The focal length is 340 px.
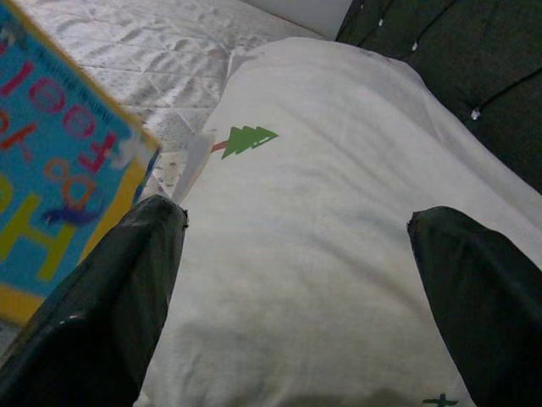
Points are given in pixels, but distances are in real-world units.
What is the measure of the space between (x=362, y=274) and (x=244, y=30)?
92.4cm

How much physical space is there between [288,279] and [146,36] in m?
0.648

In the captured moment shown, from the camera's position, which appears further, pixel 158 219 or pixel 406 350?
pixel 406 350

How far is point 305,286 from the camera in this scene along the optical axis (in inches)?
7.37

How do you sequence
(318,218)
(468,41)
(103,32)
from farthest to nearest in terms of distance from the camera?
(103,32)
(468,41)
(318,218)

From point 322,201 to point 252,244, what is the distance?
5.1cm

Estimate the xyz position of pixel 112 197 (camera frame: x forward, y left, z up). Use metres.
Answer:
(0.269, 0.123, 0.001)

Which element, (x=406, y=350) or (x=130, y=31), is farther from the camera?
(x=130, y=31)

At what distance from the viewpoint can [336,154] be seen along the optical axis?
0.805 ft

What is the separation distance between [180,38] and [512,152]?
0.644m

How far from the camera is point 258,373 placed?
18.4 cm

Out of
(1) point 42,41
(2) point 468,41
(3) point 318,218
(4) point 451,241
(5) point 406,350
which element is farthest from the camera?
(2) point 468,41

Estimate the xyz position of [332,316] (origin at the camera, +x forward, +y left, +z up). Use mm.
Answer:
(182, -32, -62)

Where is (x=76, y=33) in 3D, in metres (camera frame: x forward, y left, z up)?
(0.572, 0.320, 0.271)

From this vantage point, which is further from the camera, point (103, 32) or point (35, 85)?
point (103, 32)

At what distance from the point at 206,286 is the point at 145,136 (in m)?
0.178

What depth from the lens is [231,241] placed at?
0.687ft

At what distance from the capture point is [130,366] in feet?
0.218

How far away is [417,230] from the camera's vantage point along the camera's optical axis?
10.1 centimetres

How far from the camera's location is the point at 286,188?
0.743ft

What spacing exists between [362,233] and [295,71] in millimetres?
214

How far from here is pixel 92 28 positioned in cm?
60.8

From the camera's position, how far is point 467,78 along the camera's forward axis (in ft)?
1.531
